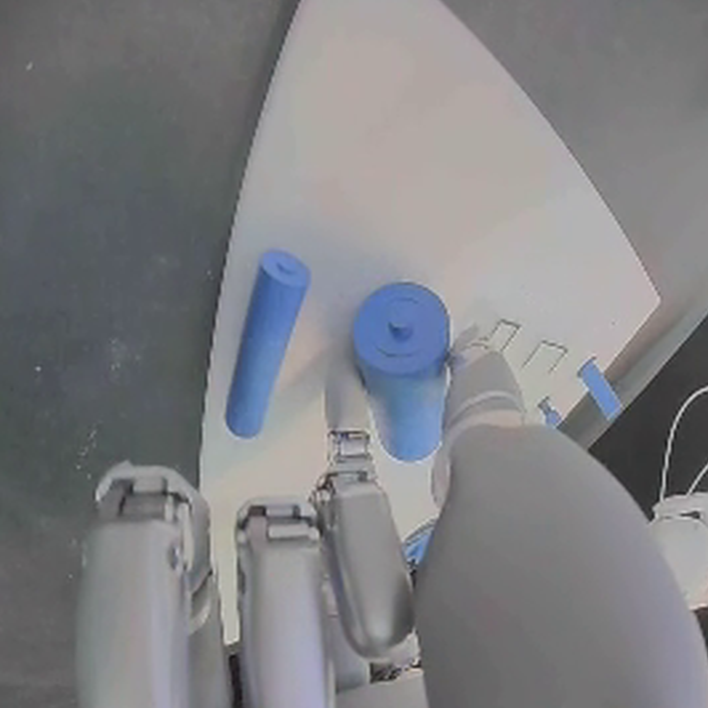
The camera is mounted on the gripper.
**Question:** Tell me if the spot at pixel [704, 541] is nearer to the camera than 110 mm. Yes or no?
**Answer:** No

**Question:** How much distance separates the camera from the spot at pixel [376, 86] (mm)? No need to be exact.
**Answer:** 88 mm

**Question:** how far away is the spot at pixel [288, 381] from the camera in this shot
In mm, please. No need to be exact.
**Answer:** 138 mm

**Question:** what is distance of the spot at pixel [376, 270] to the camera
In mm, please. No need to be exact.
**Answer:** 124 mm

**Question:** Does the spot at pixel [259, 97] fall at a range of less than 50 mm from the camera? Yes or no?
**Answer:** No

